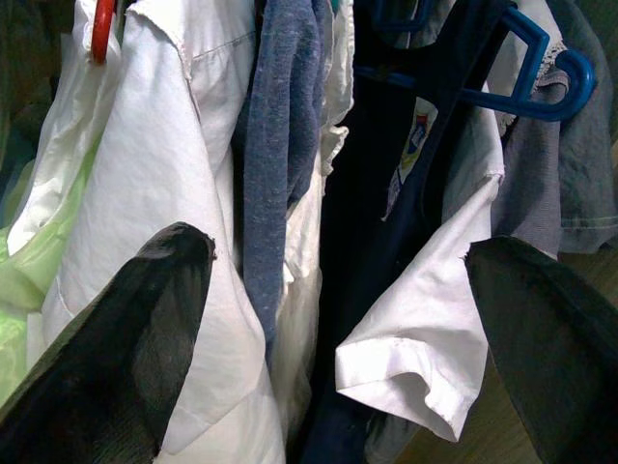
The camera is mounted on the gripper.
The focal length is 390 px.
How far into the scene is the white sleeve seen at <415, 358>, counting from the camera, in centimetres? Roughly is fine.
27
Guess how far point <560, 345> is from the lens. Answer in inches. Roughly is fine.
3
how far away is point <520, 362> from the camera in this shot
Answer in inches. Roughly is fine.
3
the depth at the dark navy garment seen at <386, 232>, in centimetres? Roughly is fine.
31
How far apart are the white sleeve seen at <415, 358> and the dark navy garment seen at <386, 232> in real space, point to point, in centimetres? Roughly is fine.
10
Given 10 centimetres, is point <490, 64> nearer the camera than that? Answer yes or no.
No.
